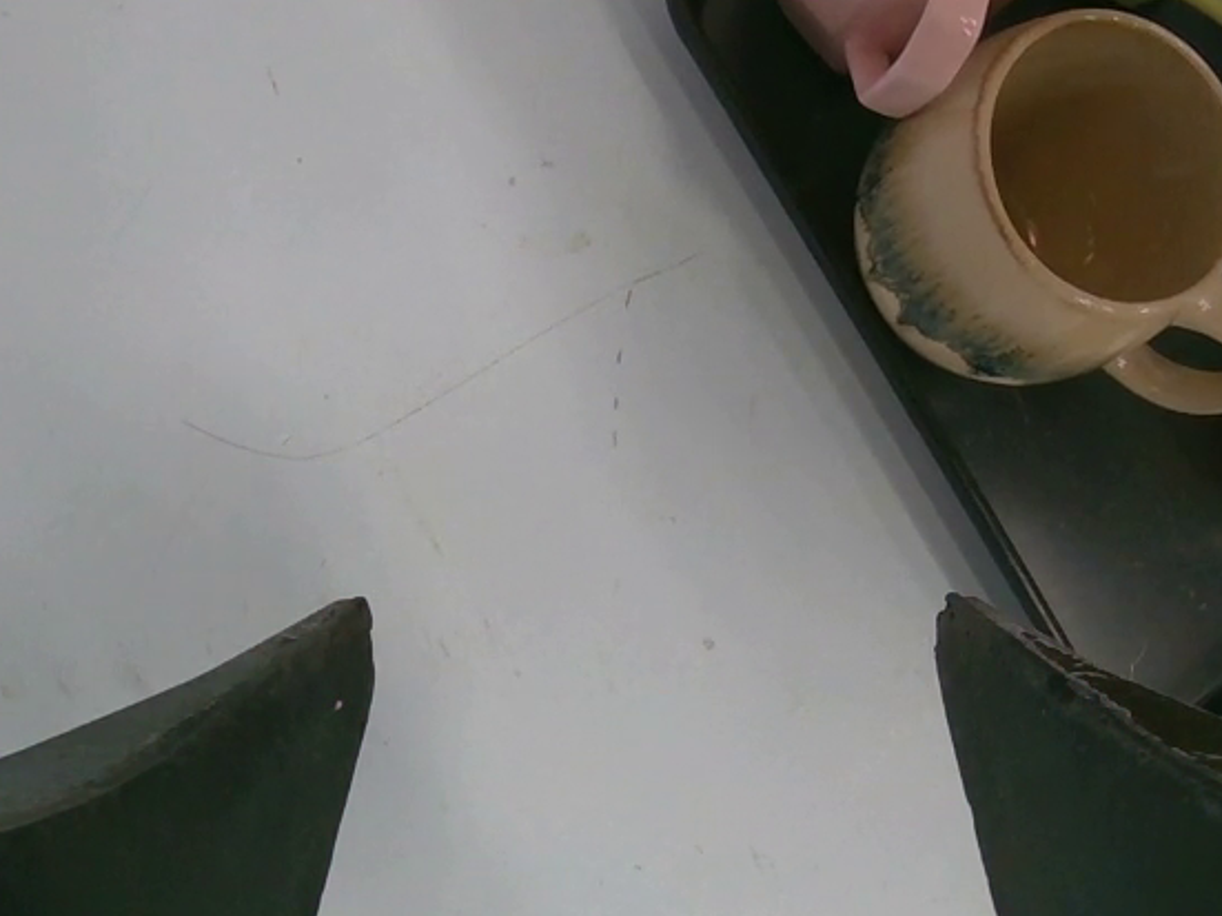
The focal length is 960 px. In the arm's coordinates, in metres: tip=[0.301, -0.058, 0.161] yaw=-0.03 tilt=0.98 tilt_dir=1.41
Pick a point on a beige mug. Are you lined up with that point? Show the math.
Beige mug: at (1050, 211)
Where the gripper would land if lowered vertically: (564, 607)
Error right in the picture ≈ 0.158 m
Error up in the picture ≈ 0.130 m
Picture right, in the arm's axes = (cos(yaw), sin(yaw)) = (cos(-0.03), sin(-0.03)) = (1.000, -0.030)
Picture up, in the arm's axes = (-sin(yaw), cos(yaw)) = (0.030, 1.000)
Move = error right * picture right + error up * picture up = 0.158 * (1.000, -0.030) + 0.130 * (0.030, 1.000) = (0.162, 0.125) m
Goal = tip + move = (0.301, -0.058) + (0.162, 0.125) = (0.463, 0.067) m
Length of the move = sqrt(0.162^2 + 0.125^2) = 0.205 m
Lined up (within 0.02 m)? 0.205 >= 0.02, so no
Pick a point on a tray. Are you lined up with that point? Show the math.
Tray: at (1141, 533)
Where the gripper would land if lowered vertically: (564, 607)
Error right in the picture ≈ 0.208 m
Error up in the picture ≈ 0.025 m
Picture right, in the arm's axes = (cos(yaw), sin(yaw)) = (cos(-0.03), sin(-0.03)) = (1.000, -0.030)
Picture up, in the arm's axes = (-sin(yaw), cos(yaw)) = (0.030, 1.000)
Move = error right * picture right + error up * picture up = 0.208 * (1.000, -0.030) + 0.025 * (0.030, 1.000) = (0.209, 0.019) m
Goal = tip + move = (0.301, -0.058) + (0.209, 0.019) = (0.510, -0.039) m
Length of the move = sqrt(0.209^2 + 0.019^2) = 0.210 m
Lined up (within 0.02 m)? 0.210 >= 0.02, so no
